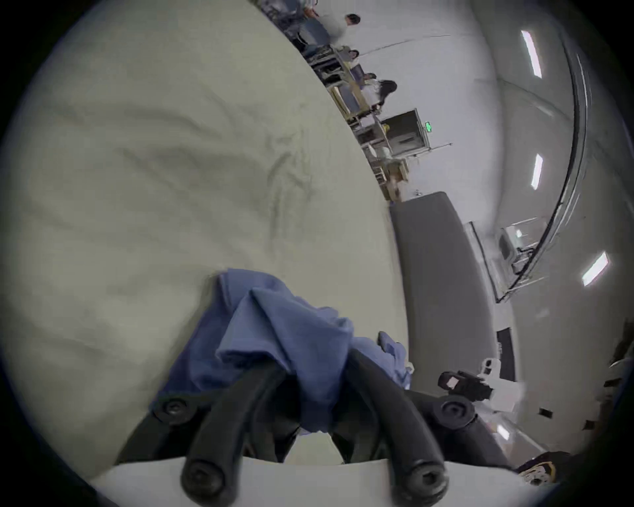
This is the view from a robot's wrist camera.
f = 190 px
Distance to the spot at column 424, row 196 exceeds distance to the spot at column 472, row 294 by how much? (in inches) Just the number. 21.2
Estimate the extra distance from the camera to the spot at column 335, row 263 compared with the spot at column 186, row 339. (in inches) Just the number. 9.6
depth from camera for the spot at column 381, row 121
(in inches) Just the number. 185.5
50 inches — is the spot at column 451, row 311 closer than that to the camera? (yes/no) Yes
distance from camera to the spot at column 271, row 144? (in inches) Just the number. 10.0
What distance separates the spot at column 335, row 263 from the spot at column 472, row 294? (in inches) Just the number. 37.3
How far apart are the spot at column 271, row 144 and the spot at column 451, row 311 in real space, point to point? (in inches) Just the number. 42.9
